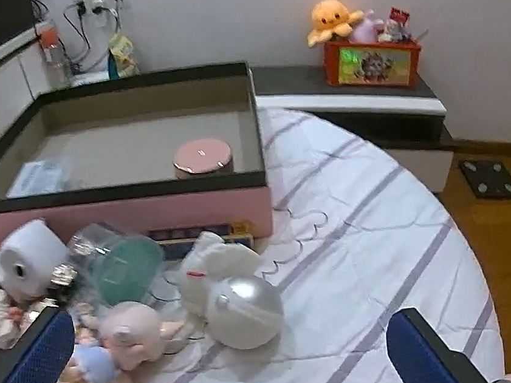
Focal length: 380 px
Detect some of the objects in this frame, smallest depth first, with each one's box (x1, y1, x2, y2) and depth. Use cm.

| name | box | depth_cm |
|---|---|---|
| silver ball | [206, 276, 283, 350] | 19.3 |
| small doll | [67, 301, 99, 344] | 21.2 |
| pink round tin | [174, 138, 232, 178] | 27.6 |
| red toy box | [324, 40, 422, 87] | 112.9 |

